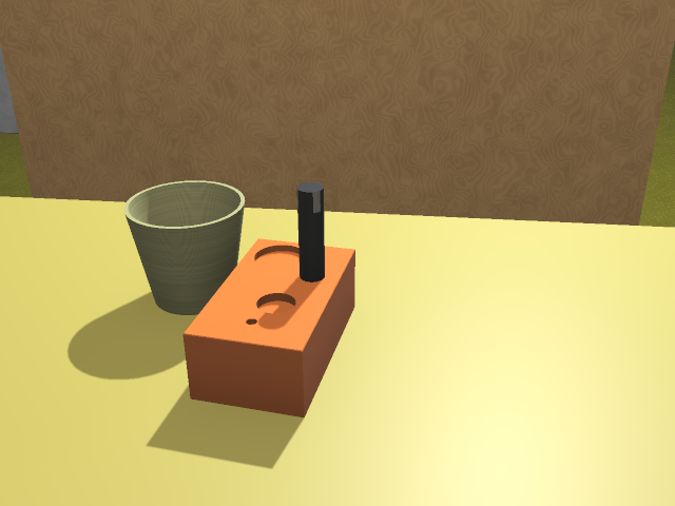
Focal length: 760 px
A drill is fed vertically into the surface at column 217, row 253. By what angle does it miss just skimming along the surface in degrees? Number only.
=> 10
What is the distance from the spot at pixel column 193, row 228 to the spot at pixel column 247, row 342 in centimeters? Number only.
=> 10.9
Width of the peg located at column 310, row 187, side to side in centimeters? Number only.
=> 1.7
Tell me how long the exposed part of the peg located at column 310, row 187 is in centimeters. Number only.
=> 6.4
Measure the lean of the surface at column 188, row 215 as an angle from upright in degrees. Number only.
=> 10
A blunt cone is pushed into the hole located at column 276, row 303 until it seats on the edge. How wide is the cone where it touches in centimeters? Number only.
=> 2.5
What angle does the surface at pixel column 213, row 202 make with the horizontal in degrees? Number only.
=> 80
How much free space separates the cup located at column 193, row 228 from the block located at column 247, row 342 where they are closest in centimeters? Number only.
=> 1.1
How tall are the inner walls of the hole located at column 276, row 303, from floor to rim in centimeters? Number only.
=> 0.6
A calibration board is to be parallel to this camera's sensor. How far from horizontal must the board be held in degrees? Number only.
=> 63
